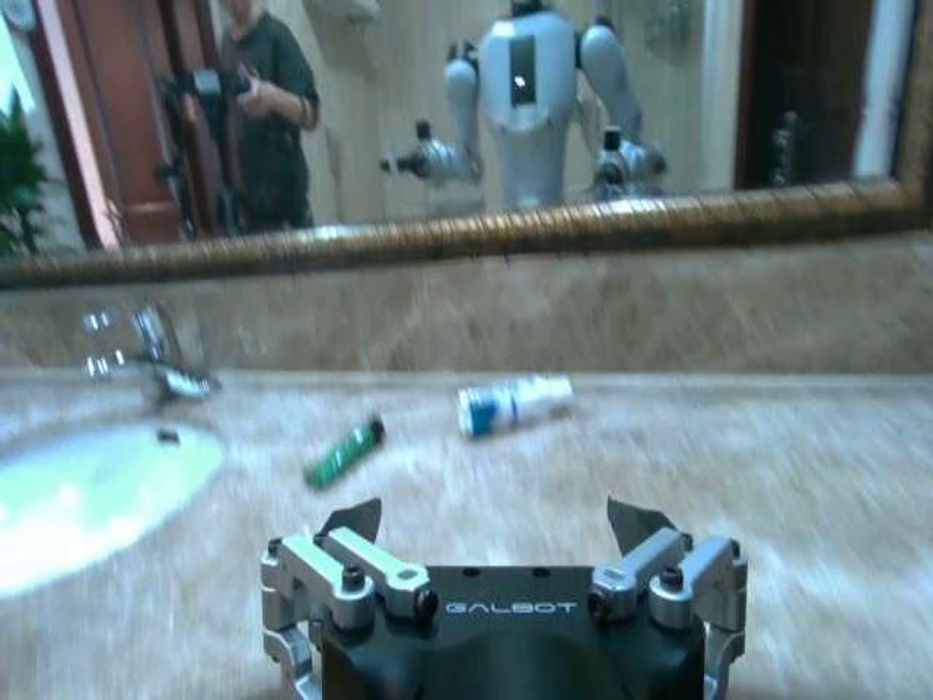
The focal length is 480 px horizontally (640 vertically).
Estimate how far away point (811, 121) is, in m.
1.33
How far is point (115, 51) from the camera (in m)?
2.18
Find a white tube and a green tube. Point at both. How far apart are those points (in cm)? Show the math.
White tube: pixel (513, 403), depth: about 56.2 cm
Green tube: pixel (344, 454), depth: about 53.6 cm
Gap across the image: about 19.7 cm
Depth gap = 56.2 - 53.6 = 2.6 cm
Straight-line distance = sqrt(gap across the image^2 + depth gap^2) = sqrt(19.7^2 + 2.6^2) = 19.9 cm
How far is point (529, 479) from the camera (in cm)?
48.9
